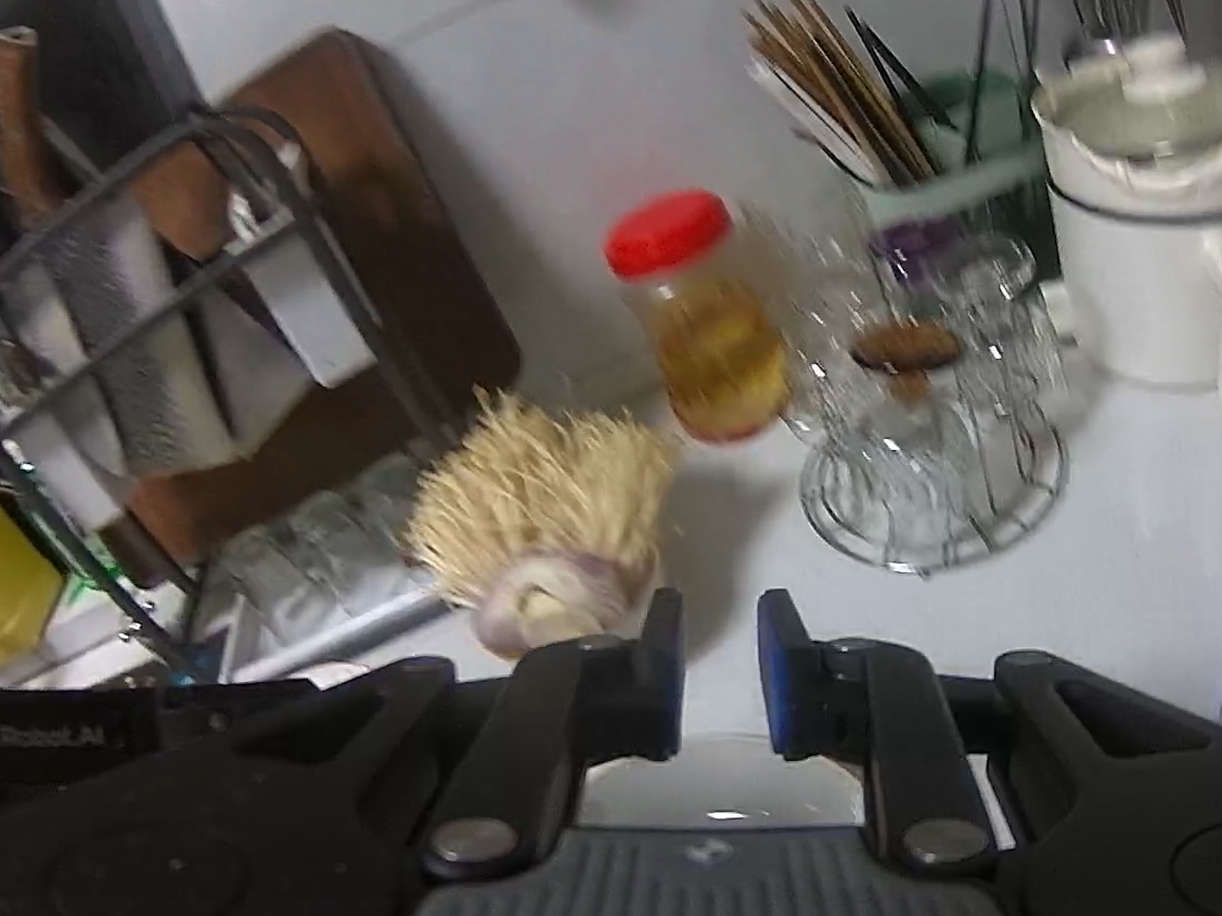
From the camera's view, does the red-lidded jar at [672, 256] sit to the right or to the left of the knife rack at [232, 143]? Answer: right
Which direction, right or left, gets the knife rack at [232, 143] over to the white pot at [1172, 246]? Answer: right
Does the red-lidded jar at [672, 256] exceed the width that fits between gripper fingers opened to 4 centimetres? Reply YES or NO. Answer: YES
